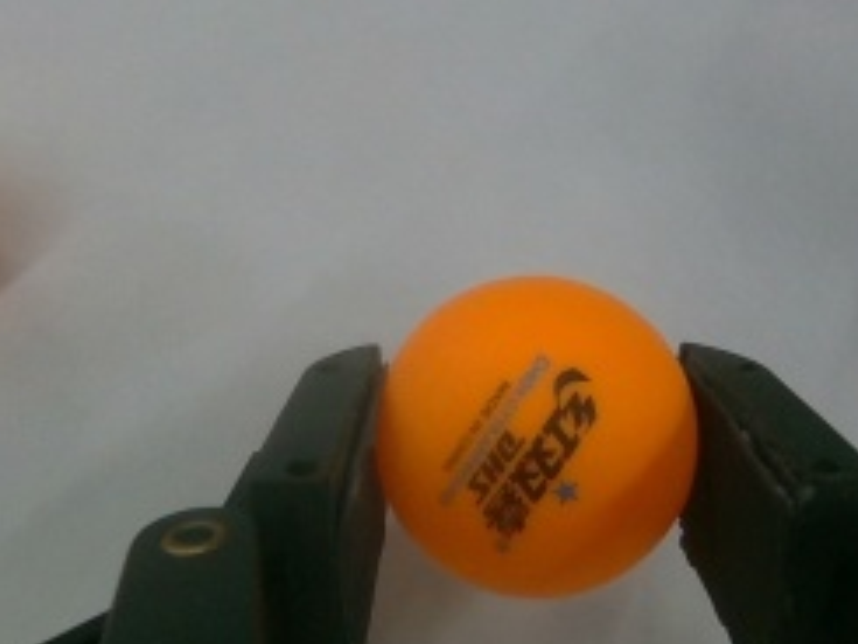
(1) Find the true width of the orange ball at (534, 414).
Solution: 3.3 cm
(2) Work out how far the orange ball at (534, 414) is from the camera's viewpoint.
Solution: 6.9 cm
